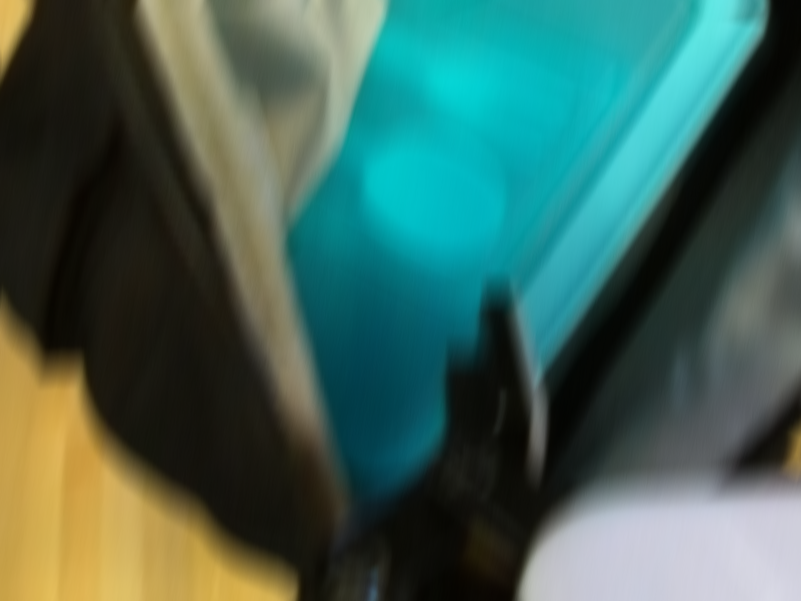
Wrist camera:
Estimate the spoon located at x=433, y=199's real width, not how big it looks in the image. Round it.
3 cm
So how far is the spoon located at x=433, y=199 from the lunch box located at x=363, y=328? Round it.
4 cm
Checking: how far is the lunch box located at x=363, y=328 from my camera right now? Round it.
23 cm
